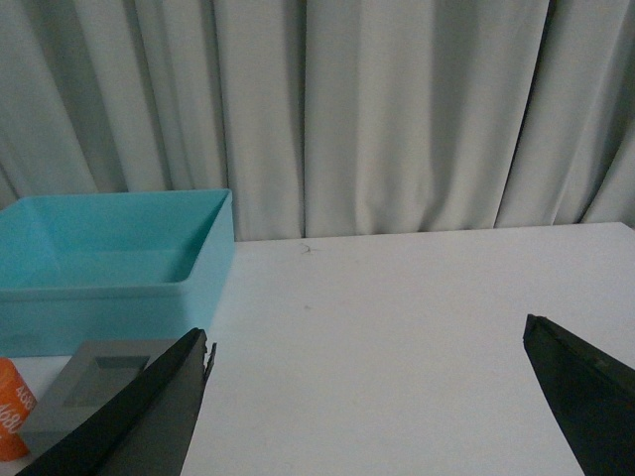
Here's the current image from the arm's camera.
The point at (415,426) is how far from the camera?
0.366 metres
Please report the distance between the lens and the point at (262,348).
0.456 metres
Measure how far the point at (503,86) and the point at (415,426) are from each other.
0.443 metres
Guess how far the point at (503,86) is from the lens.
0.526 metres
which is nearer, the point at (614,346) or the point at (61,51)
the point at (614,346)
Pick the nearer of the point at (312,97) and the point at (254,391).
the point at (254,391)
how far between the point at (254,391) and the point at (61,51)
0.496 metres
